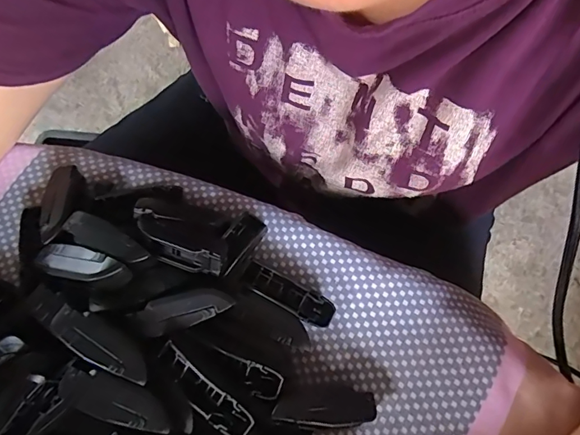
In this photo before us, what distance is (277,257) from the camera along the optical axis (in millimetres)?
269

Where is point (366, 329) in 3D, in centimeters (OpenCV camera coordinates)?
(4.3, 6.3, 25.7)

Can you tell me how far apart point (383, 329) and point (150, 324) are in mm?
127

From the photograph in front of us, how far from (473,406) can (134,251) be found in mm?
197

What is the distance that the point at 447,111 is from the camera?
0.221 m

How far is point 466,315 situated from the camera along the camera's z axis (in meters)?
0.263

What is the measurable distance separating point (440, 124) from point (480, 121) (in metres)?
0.021

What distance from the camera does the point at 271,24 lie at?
0.774ft

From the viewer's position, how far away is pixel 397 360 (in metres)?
0.251

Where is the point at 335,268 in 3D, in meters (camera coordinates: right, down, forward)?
(0.027, 0.030, 0.266)

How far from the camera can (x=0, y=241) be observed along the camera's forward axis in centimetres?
27.4

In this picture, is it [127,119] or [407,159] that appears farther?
[127,119]

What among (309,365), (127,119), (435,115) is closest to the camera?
(435,115)

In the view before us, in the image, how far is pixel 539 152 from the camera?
8.78 inches

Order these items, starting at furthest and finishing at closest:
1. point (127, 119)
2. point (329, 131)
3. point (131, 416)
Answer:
point (127, 119) → point (329, 131) → point (131, 416)

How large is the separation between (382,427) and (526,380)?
0.083 meters

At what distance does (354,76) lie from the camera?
9.61 inches

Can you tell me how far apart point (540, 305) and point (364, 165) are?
95.9cm

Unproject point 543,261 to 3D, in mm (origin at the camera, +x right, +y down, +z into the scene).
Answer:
(597, 100, 1058)

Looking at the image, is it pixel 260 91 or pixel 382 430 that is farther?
pixel 260 91

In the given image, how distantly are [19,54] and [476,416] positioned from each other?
0.307m

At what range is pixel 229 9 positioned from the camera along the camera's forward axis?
233 mm

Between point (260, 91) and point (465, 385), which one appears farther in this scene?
point (260, 91)
